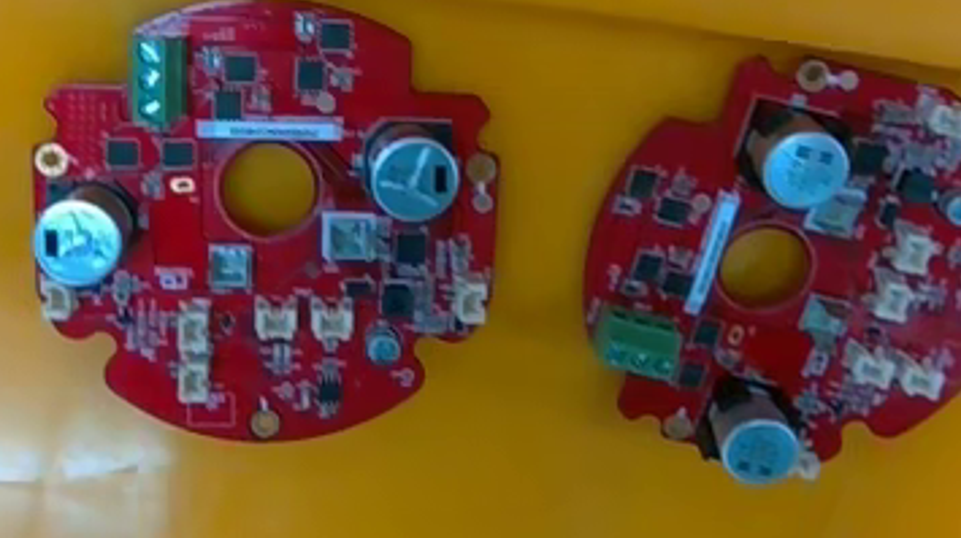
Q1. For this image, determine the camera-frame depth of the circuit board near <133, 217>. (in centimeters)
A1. 21 centimeters

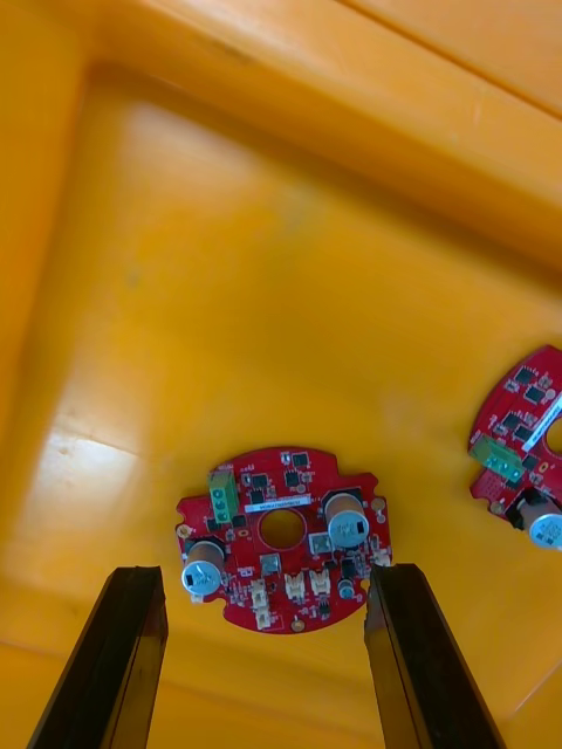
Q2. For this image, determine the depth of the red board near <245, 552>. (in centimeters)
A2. 20 centimeters

